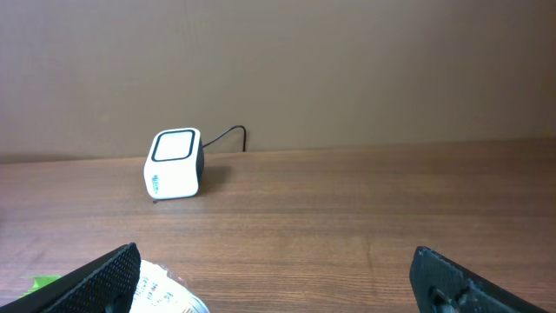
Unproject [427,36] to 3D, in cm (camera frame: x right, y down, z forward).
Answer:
(27.9, -21.7, 51.1)

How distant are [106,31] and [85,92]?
14.8 centimetres

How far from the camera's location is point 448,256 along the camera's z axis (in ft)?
1.059

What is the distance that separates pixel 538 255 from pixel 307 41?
0.458 meters

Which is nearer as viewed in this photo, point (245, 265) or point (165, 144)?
point (245, 265)

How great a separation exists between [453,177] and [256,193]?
1.091 feet

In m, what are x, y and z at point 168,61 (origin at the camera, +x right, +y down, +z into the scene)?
(-0.219, -0.192, 0.572)

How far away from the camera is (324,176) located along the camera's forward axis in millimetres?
512

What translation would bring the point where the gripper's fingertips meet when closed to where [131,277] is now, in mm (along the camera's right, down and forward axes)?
(-46, 4, -5)

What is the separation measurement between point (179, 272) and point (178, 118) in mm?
377

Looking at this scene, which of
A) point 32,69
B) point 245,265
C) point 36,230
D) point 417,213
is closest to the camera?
point 245,265

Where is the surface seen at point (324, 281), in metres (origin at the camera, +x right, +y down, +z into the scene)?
(0.054, 0.137, 0.307)

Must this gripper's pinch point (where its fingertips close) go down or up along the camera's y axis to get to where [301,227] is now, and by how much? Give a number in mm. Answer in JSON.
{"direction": "down", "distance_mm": 65}

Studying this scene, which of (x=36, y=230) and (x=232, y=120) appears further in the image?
(x=232, y=120)

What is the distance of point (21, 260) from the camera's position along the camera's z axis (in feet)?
1.247

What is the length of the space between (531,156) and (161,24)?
73.7 centimetres

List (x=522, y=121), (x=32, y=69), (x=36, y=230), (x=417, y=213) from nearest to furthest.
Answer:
(x=417, y=213) → (x=36, y=230) → (x=522, y=121) → (x=32, y=69)

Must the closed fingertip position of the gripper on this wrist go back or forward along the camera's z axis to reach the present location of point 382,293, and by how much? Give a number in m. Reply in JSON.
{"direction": "forward", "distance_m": 0.193}

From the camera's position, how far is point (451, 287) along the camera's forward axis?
0.073 metres

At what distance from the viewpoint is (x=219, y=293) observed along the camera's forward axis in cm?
30.4

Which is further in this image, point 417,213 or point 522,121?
point 522,121

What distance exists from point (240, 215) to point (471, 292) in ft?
1.251

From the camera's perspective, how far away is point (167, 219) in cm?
43.7

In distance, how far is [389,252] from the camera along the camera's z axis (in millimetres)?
337

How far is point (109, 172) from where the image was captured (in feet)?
1.987

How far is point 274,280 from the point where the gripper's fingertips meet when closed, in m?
0.243

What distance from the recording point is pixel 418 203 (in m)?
0.417
